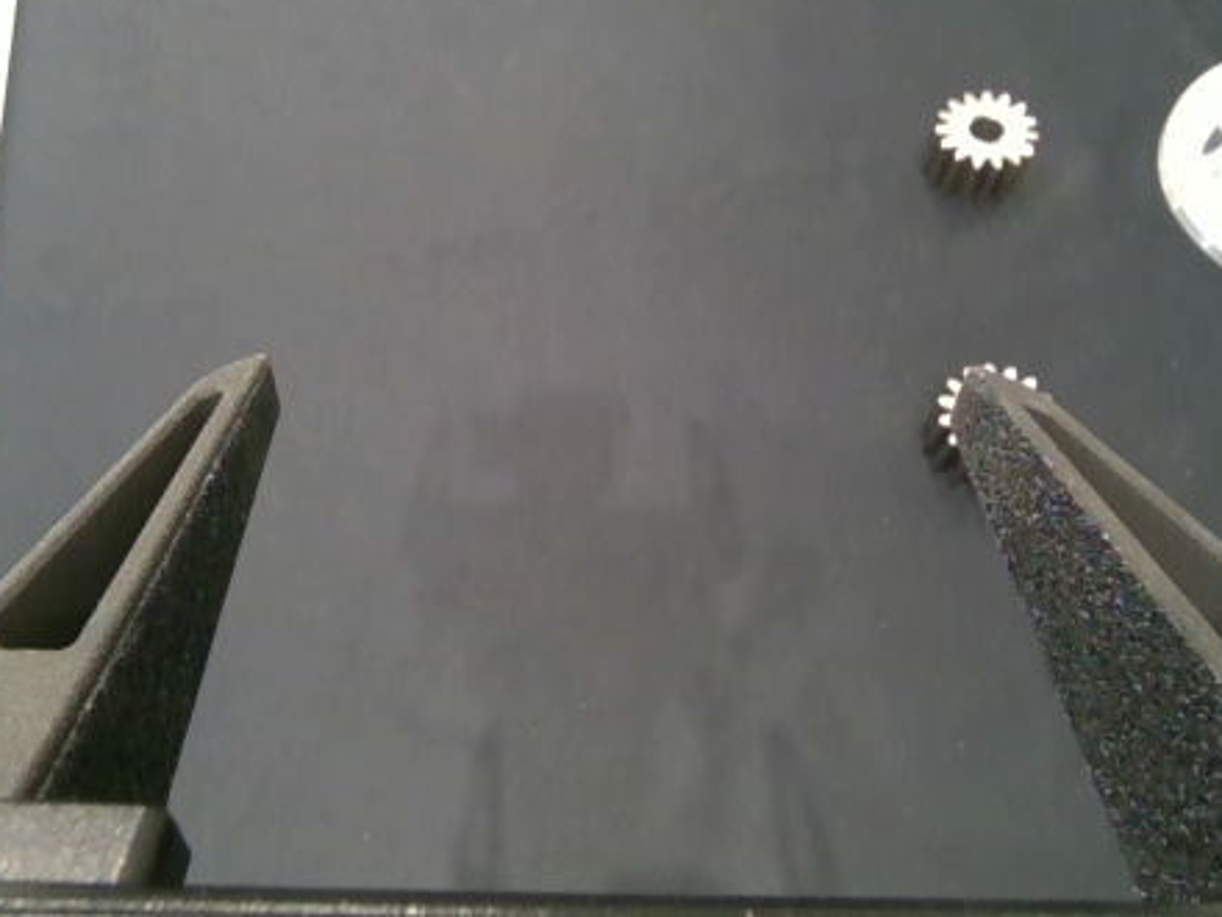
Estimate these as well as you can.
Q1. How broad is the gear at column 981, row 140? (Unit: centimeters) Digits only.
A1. 4.1

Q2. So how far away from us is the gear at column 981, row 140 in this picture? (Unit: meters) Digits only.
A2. 0.384

